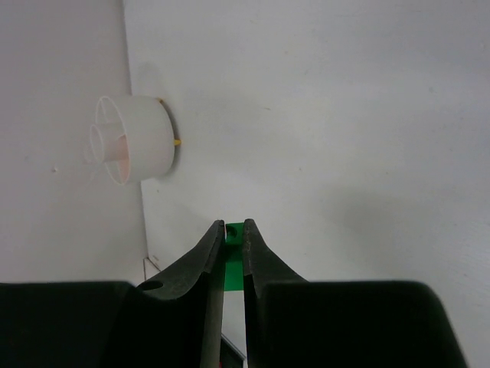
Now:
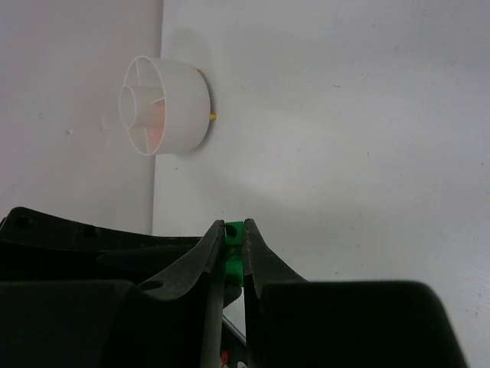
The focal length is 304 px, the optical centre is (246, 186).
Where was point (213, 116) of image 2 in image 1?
[178, 141]
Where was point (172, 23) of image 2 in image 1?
[135, 58]
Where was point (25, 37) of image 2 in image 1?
[2, 93]
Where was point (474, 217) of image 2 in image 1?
[388, 218]
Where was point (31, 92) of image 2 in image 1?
[14, 140]
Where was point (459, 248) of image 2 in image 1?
[382, 248]
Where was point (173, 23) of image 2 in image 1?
[136, 58]
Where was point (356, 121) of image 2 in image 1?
[286, 137]
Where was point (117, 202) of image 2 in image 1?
[110, 227]
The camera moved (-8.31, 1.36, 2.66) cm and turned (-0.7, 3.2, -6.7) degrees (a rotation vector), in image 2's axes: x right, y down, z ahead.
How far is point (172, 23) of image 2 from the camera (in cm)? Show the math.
Same point in image 1: (135, 58)
Lens distortion: small
With the camera's turn undone = (135, 58) rotated by (0.7, -3.2, 6.7) degrees = (131, 37)
Shift in x = 131 - 172 = -41 px
Pixels from centre = 131 - 246 = -115 px
Depth = (focal length · move right - pixels from centre · move ahead) / shift = (304 · (-8.31) - (-115) · 2.66) / (-41) = (-2526.24 - (-305.9)) / (-41) = -2220.34 / (-41) = 54.2 cm
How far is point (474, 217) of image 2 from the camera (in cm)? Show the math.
Same point in image 1: (388, 218)
Lens distortion: small
With the camera's turn undone = (388, 218) rotated by (0.7, -3.2, 6.7) degrees = (363, 229)
Shift in x = 363 - 474 = -111 px
Pixels from centre = 363 - 246 = 117 px
Depth = (focal length · move right - pixels from centre · move ahead) / shift = (304 · (-8.31) - 117 · 2.66) / (-111) = (-2526.24 - 311.22) / (-111) = -2837.46 / (-111) = 25.6 cm
